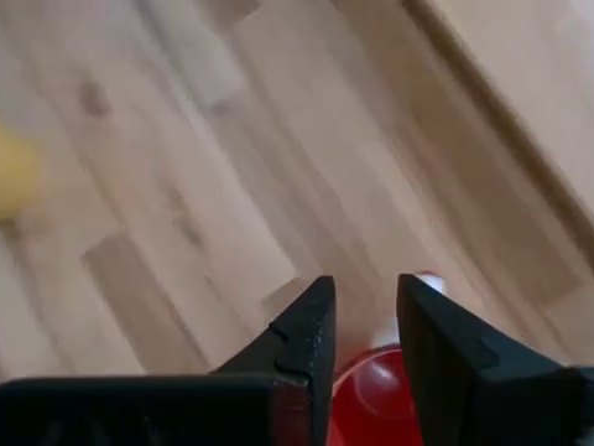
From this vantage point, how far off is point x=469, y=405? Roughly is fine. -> 59 mm.
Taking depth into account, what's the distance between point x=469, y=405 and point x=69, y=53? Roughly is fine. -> 380 mm.
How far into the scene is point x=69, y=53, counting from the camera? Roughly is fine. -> 333 mm.
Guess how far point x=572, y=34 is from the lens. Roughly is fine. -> 236 mm.
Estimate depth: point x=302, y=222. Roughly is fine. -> 293 mm.
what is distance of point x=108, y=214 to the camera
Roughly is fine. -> 314 mm.
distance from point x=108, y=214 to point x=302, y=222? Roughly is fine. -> 148 mm.
